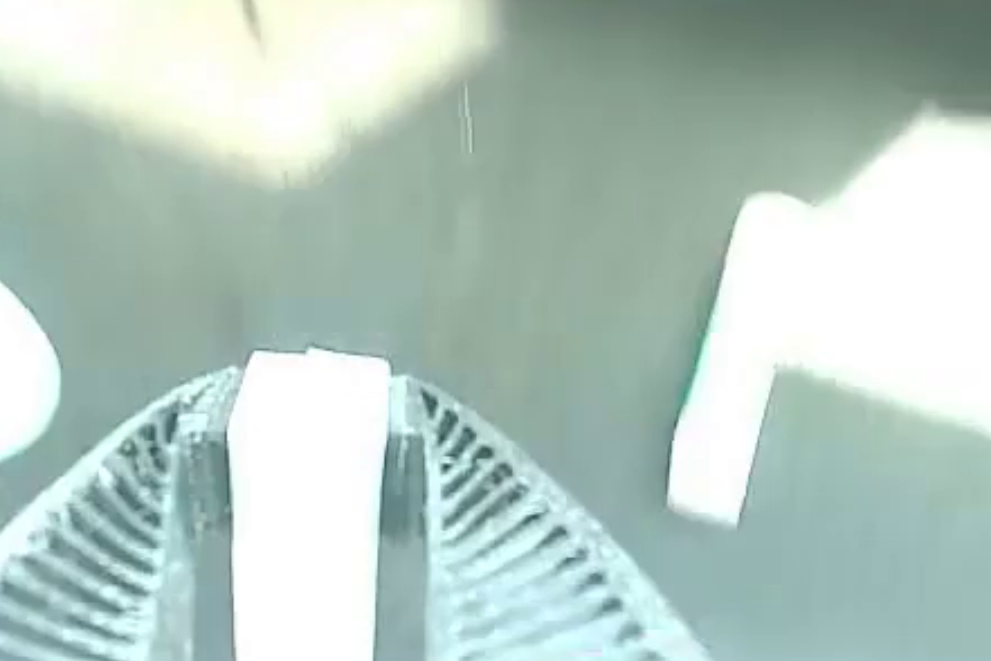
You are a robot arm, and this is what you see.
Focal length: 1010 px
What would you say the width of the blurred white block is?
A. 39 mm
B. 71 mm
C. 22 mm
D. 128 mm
C
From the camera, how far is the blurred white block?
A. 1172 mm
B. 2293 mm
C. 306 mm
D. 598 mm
C
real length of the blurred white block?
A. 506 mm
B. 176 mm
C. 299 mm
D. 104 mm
D
